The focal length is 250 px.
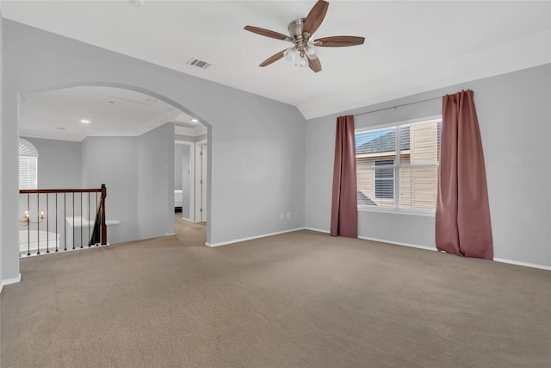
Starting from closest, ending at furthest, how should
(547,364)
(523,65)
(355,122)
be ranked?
(547,364)
(523,65)
(355,122)

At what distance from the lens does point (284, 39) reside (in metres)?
2.60

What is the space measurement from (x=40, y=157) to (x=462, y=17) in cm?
1093

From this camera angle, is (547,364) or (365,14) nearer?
(547,364)

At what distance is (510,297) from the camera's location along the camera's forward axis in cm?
241

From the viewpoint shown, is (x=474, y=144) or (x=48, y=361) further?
(x=474, y=144)

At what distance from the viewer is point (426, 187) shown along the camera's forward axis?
4.21m

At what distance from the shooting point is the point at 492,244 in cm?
353

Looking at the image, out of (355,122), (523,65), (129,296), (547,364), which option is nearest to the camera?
(547,364)

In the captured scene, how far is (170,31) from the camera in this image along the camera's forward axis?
2.87 meters

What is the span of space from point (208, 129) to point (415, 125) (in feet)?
12.0

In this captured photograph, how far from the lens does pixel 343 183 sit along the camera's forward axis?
16.7ft

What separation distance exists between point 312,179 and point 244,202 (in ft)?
6.16

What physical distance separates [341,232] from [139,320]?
13.0 ft

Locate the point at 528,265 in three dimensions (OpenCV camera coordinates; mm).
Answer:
(3368, 1090, 3281)

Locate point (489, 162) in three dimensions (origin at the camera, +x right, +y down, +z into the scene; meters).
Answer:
(3.10, -0.31, 3.57)

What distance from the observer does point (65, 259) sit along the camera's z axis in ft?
11.3

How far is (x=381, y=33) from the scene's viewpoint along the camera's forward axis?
115 inches

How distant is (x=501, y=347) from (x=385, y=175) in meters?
3.37

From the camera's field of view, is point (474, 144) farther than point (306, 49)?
Yes

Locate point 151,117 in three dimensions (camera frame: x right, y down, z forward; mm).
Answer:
(-3129, -1667, 6191)

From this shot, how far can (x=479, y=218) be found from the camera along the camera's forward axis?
3.58m

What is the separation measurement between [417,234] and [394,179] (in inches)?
41.2
